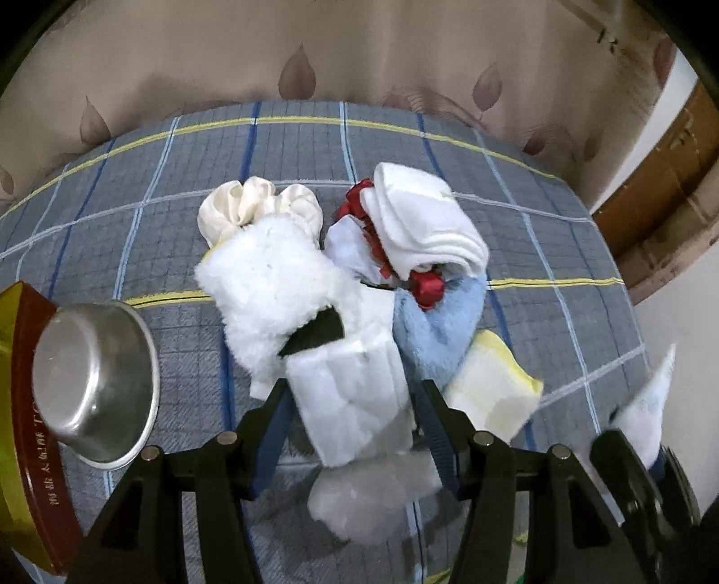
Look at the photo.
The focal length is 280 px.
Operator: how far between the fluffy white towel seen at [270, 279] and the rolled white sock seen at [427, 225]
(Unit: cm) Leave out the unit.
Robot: 8.3
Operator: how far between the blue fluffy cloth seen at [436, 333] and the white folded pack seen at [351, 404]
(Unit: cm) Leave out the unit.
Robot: 6.4
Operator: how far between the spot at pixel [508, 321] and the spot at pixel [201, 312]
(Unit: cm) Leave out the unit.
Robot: 23.8
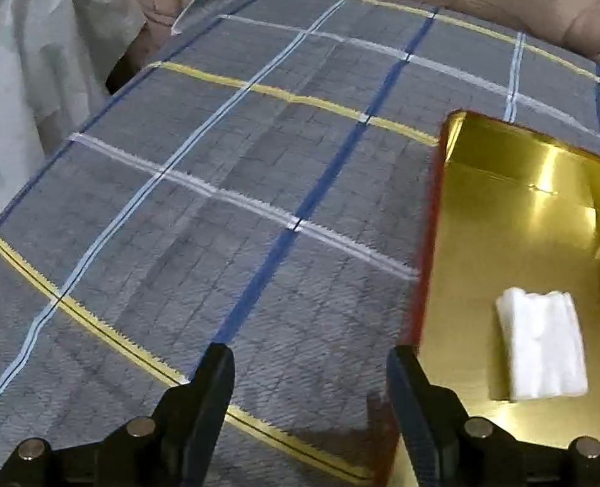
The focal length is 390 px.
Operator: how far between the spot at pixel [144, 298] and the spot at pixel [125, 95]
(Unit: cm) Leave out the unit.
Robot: 20.8
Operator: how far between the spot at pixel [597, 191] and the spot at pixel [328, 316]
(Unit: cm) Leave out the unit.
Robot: 21.1
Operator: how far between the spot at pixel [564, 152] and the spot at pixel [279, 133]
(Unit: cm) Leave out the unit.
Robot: 19.9
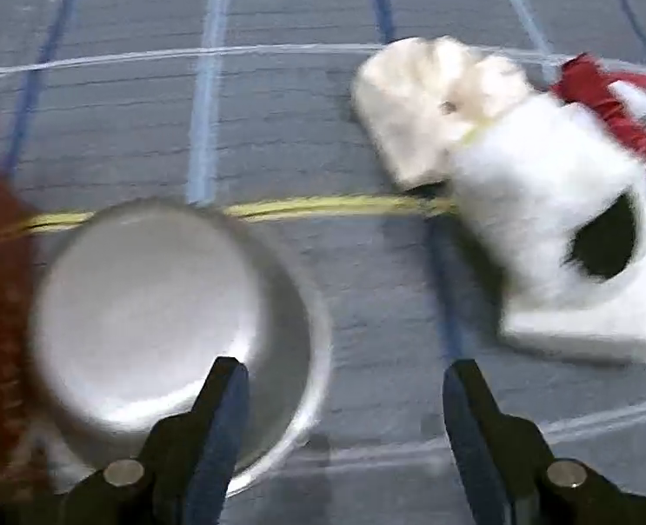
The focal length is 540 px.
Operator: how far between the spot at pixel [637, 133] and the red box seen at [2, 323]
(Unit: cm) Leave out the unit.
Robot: 30.2
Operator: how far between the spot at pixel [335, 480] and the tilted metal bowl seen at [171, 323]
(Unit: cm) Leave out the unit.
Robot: 8.3
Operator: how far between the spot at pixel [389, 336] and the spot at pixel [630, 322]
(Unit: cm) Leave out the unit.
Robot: 9.9
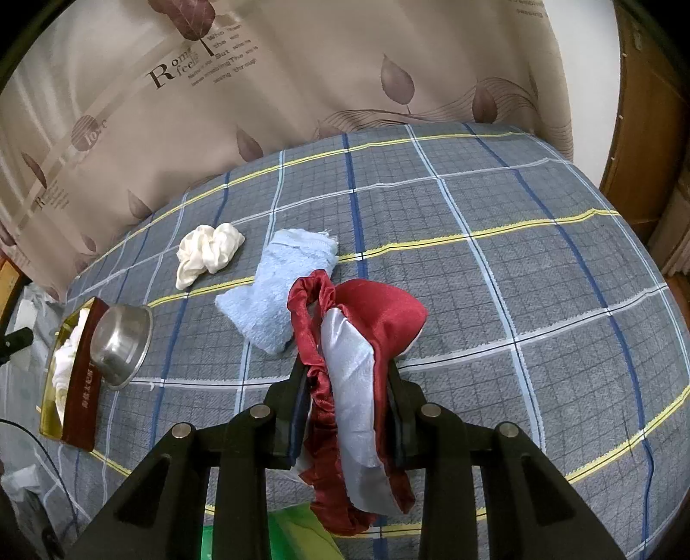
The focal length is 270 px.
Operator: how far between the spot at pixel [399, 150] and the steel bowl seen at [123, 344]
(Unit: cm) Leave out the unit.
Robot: 44.7
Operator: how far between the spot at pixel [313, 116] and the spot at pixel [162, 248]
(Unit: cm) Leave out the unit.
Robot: 33.5
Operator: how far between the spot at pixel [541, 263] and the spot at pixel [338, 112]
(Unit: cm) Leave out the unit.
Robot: 36.8
